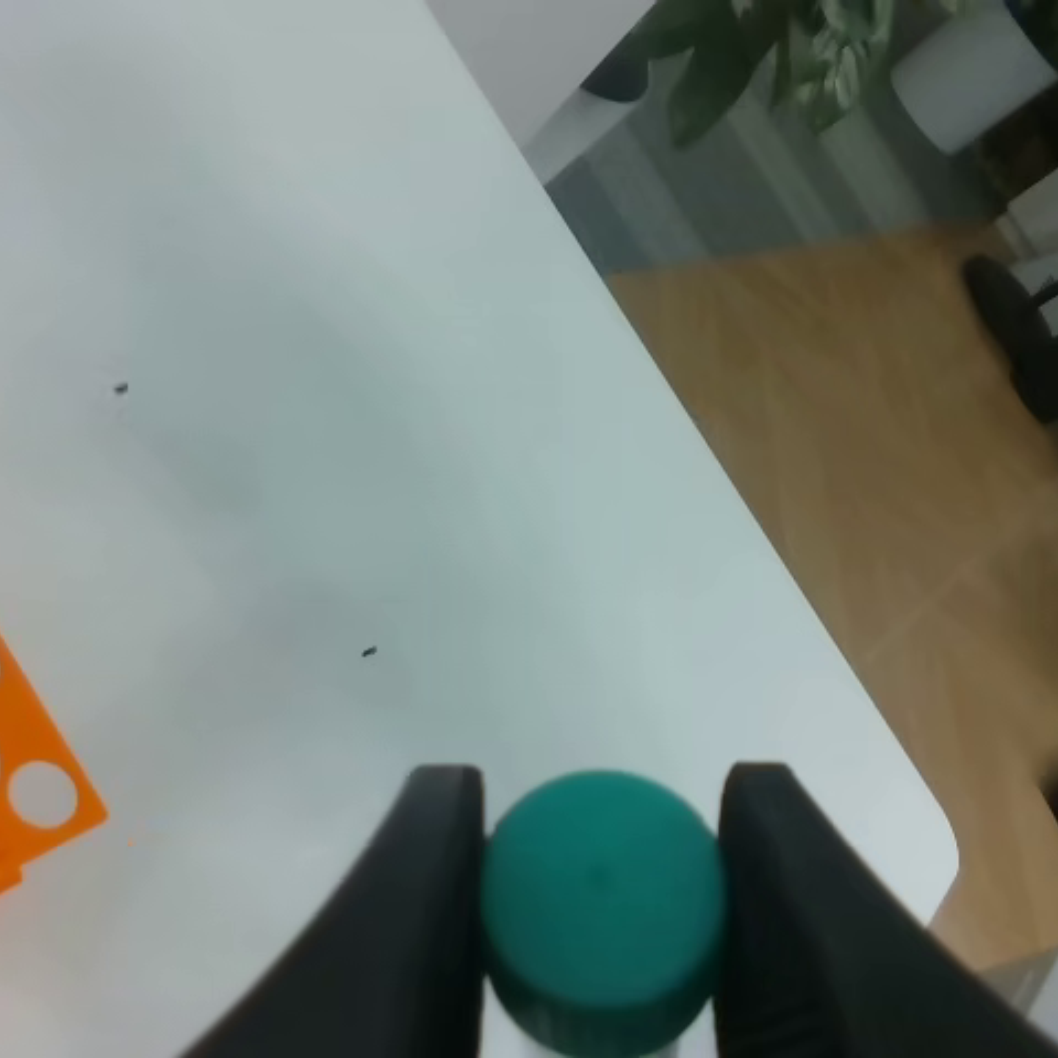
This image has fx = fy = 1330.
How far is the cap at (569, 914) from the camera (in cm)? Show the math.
Physical span ≈ 1.9 cm
Edges: (483, 914), (724, 914)
Apparent span = 724 - 483 = 241 px
Depth = focal length · physical span / apparent span = 1330 · 1.9 / 241 = 10.5 cm
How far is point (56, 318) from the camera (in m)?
0.421
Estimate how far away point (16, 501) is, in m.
0.384
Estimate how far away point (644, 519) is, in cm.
57.0
